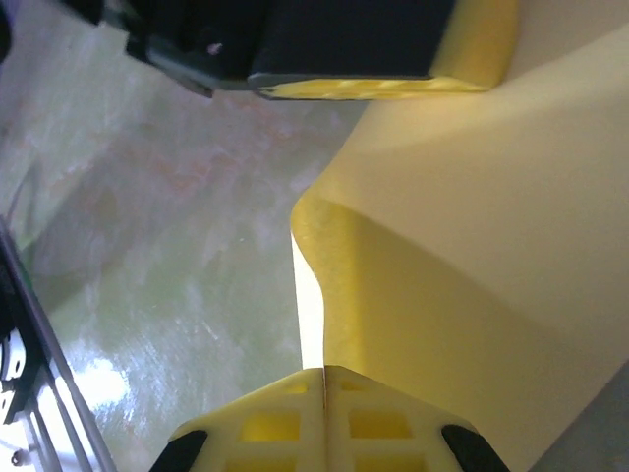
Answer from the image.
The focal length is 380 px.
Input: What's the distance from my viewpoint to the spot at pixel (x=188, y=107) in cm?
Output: 20 centimeters.
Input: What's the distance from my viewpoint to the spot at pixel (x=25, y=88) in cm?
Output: 38 centimeters.
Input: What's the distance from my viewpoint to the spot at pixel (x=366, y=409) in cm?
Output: 7 centimeters.
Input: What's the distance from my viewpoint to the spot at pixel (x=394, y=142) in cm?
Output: 13 centimeters.
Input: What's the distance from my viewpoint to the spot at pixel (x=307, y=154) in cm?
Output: 15 centimeters.
